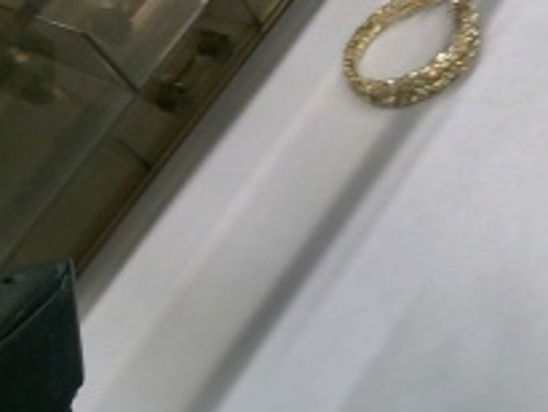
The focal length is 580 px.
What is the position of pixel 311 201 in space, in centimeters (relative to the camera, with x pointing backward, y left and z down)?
(-18.3, -1.2, -0.1)

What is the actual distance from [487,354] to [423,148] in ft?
0.214

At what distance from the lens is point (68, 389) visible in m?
0.085

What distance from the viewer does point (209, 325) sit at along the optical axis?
0.578 feet

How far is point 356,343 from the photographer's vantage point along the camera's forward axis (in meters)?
0.151

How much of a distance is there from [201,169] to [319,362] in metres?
0.091

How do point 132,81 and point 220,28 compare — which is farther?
point 220,28

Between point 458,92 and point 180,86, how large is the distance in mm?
95

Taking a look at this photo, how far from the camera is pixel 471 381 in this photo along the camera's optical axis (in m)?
0.133

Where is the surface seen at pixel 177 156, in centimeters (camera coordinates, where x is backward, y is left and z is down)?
(-22.5, 3.7, -1.9)

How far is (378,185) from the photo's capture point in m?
0.175

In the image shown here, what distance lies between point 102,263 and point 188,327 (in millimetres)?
53

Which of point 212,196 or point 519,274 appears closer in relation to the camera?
point 519,274

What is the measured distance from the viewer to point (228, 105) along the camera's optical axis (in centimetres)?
22.6

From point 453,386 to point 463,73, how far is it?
0.318ft

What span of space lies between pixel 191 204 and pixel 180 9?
0.089 m

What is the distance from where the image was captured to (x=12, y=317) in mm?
74

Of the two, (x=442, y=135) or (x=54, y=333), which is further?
(x=442, y=135)

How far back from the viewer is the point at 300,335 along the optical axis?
6.30 inches

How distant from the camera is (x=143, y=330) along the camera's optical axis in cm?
18.7

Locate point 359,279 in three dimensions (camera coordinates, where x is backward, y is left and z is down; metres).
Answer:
(-0.161, -0.024, 0.021)

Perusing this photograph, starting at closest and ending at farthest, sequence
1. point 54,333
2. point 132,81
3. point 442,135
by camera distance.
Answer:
point 54,333 → point 132,81 → point 442,135

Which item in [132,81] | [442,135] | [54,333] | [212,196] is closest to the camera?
[54,333]
